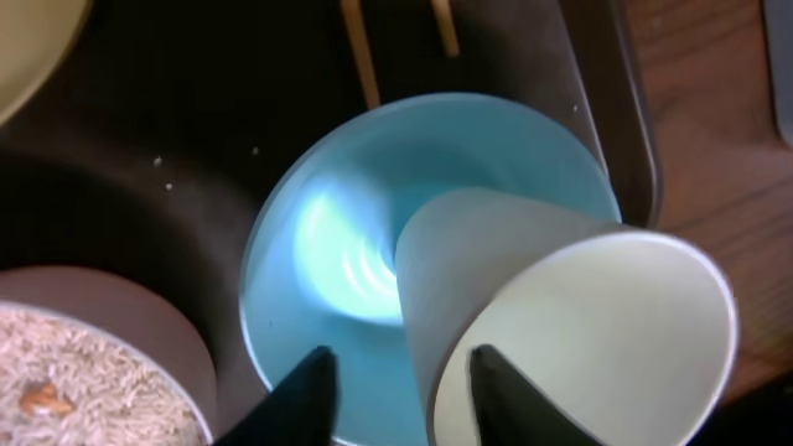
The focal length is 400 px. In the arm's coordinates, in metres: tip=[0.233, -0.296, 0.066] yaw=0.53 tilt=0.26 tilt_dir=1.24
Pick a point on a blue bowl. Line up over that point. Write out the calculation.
Blue bowl: pixel (324, 248)
Spot straight below the gripper: (365, 268)
Gap right in the image ≈ -0.015 m
Gap up in the image ≈ 0.009 m
Image right, in the arm's axes = (cos(yaw), sin(yaw)) = (cos(0.53), sin(0.53)) = (0.863, 0.506)
Image up, in the arm's axes = (-sin(yaw), cos(yaw)) = (-0.506, 0.863)
Move = gap right × image right + gap up × image up = -0.015 × (0.863, 0.506) + 0.009 × (-0.506, 0.863) = (-0.017, 0.000) m
Goal = tip + move = (0.233, -0.296) + (-0.017, 0.000) = (0.216, -0.296) m
Length of the move = √((-0.017)² + 0.000²) = 0.017 m
Lined up already (within 0.02 m)? 0.017 < 0.02, so yes
